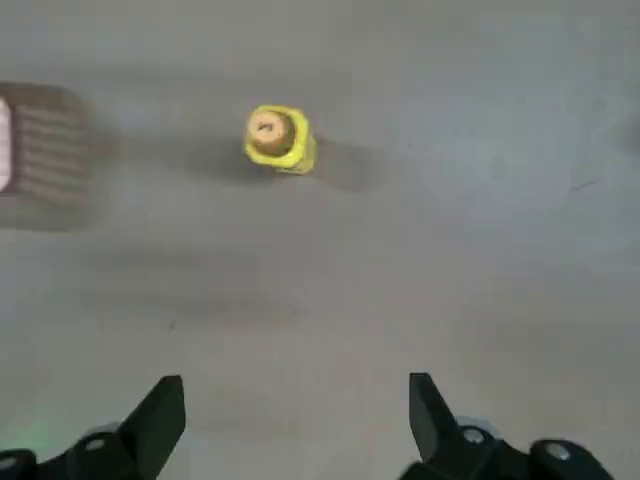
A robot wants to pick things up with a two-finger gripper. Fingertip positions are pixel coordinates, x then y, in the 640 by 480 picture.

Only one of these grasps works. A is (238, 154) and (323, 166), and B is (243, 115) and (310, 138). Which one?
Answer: B

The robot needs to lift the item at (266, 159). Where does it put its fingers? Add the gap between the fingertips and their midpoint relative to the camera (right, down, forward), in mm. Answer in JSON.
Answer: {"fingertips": [[239, 112], [313, 145]], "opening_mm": 80, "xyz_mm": [-44, -111, 379]}

